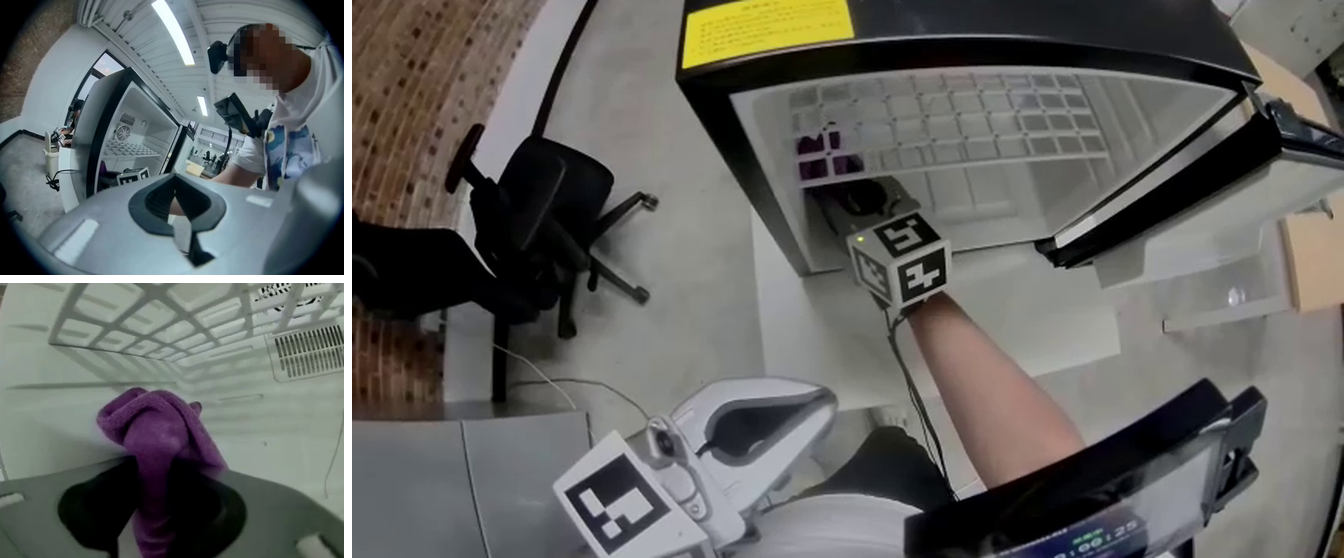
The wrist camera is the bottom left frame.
What's the camera's distance to the spot at pixel (179, 395) (centimeters)? No need to be exact. Digits only.
Answer: 18
What's the camera depth reading for the spot at pixel (232, 398) (centimeters)? No need to be exact. Digits only.
Answer: 17
I need to know which of the spot at pixel (91, 406) and the spot at pixel (235, 347) is farther from the camera.
Answer: spot at pixel (235, 347)
What's the camera depth reading for the purple cloth at (156, 424) (centimeters)? No need to be exact. Digits only.
Answer: 9
The spot at pixel (57, 291) — depth (centimeters)? No need to be exact. Digits only.
Answer: 5
How far is the spot at pixel (151, 462) from where the picture was taken (centimeters)? No need to be exact. Digits only.
Answer: 9
